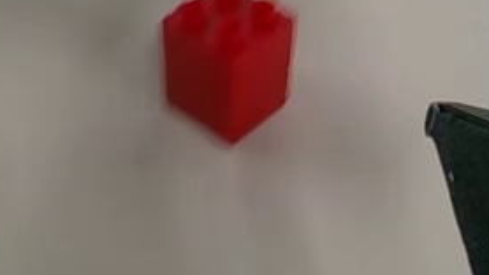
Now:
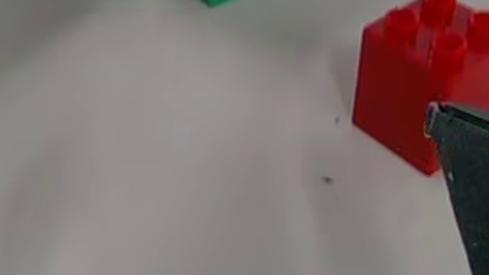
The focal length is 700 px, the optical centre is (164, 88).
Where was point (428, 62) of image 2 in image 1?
[218, 48]
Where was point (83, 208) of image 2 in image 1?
out of view
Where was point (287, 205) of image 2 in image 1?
[106, 186]
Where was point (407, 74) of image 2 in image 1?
[201, 60]
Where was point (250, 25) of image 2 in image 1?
[77, 19]
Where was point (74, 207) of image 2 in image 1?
out of view
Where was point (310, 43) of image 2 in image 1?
[132, 32]
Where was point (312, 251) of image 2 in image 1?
[126, 225]
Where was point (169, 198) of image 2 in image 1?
out of view
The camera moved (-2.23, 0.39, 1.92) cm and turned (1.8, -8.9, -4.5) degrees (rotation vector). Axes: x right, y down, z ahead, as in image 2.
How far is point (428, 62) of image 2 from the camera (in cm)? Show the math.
Same point in image 1: (218, 48)
Lens distortion: small
Without the rotation = (218, 48) rotated by (-1.8, 8.9, 4.5) degrees = (332, 78)
Disparity in x = 332 - 428 = -96 px
Pixels from centre = 332 - 164 = 168 px
Depth = (focal length × move right - pixels from centre × move ahead) / disparity = (700 × (-2.23) - 168 × 1.92) / (-96) = (-1561 - 322.56) / (-96) = -1883.56 / (-96) = 19.6 cm
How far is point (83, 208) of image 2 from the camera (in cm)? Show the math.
Same point in image 1: out of view, so can't triangulate
Estimated depth ≈ 20.8 cm
